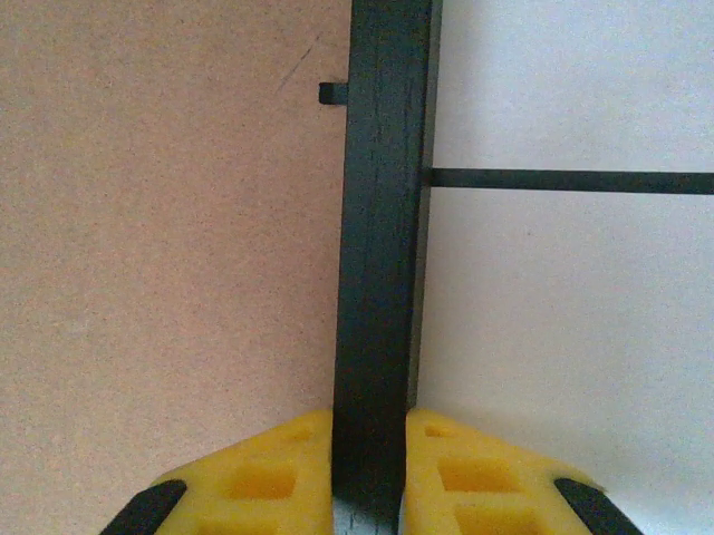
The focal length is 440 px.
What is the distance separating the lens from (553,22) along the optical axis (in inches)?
3.31

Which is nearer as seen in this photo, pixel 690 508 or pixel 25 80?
pixel 690 508

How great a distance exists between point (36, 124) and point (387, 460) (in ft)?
0.42

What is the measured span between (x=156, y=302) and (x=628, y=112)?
0.11 metres

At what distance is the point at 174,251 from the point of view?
111 mm

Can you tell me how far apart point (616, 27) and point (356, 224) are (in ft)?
0.20

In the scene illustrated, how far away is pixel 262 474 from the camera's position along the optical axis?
7.1 centimetres

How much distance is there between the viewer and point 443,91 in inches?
3.59

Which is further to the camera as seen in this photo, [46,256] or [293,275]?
[46,256]

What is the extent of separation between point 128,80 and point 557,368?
123mm

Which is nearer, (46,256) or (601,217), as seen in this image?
(601,217)

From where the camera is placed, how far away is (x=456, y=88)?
90 millimetres

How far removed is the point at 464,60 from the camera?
0.09 m

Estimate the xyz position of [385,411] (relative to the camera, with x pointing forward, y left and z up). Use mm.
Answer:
(83, -5, -26)

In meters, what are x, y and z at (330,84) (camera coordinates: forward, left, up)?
(0.095, 0.006, 0.041)

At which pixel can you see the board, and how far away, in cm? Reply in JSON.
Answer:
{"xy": [167, 245], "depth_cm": 11.1}

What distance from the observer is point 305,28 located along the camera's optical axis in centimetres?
9.6

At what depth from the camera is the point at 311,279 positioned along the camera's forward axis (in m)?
0.10
